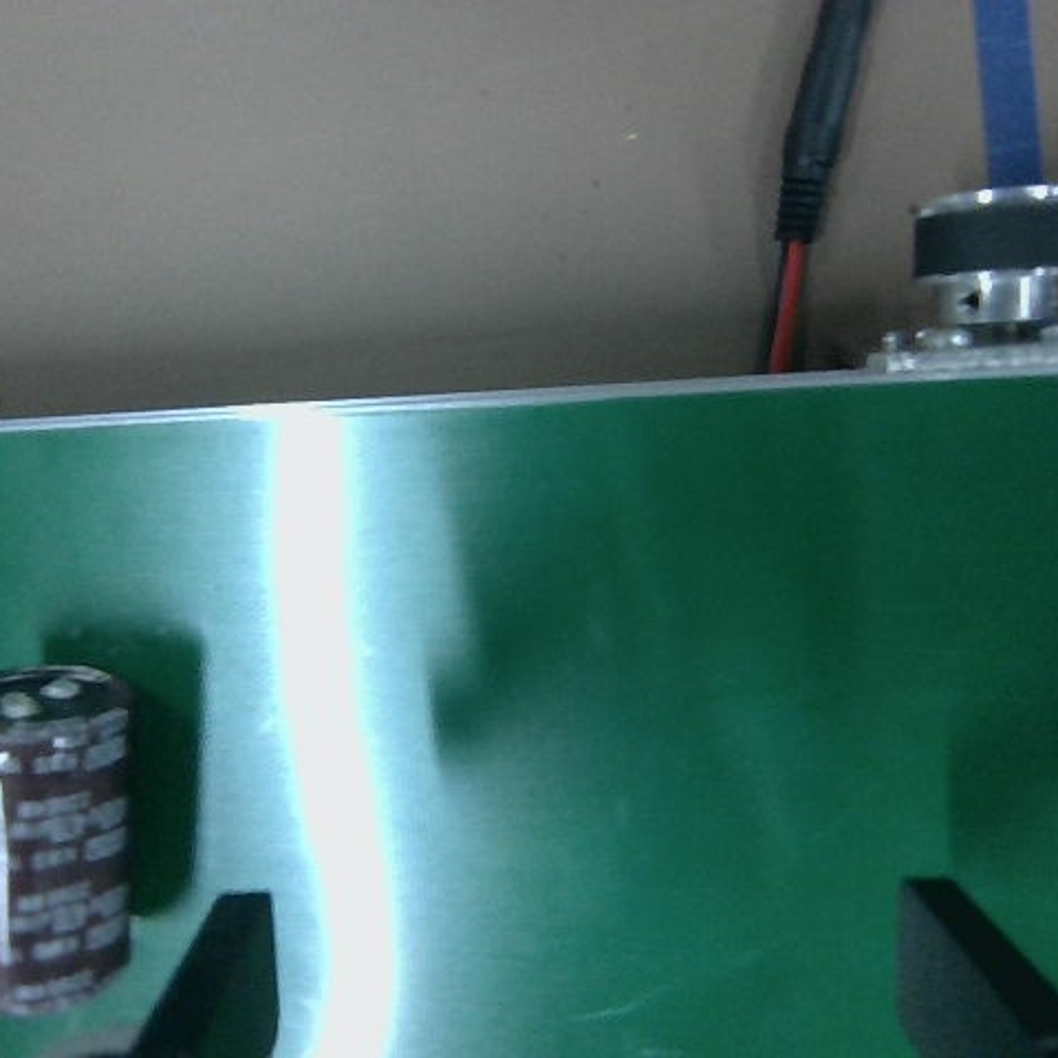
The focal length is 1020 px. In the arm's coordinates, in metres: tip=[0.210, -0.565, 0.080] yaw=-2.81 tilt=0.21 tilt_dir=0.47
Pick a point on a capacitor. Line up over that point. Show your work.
Capacitor: pixel (36, 748)
Where the gripper would land: (592, 860)
Error right in the picture ~ -0.089 m
Error up in the picture ~ 0.024 m
Picture right, in the arm's axes = (cos(yaw), sin(yaw)) = (cos(-2.81), sin(-2.81)) = (-0.946, -0.326)
Picture up, in the arm's axes = (-sin(yaw), cos(yaw)) = (0.326, -0.946)
Move = error right * picture right + error up * picture up = -0.089 * (-0.946, -0.326) + 0.024 * (0.326, -0.946) = (0.092, 0.006) m
Target = tip + move = (0.210, -0.565) + (0.092, 0.006) = (0.302, -0.559) m
Length of the move = sqrt(0.092**2 + 0.006**2) = 0.092 m
Lined up before the move (within 0.02 m)? 0.092 >= 0.02, so no
